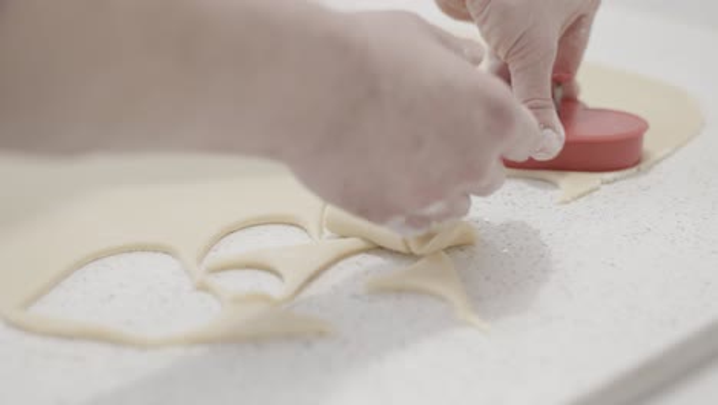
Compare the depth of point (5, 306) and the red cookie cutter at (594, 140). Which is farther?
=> the red cookie cutter at (594, 140)
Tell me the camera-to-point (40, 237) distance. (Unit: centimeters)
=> 79.6cm
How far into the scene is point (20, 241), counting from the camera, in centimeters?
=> 79.2cm
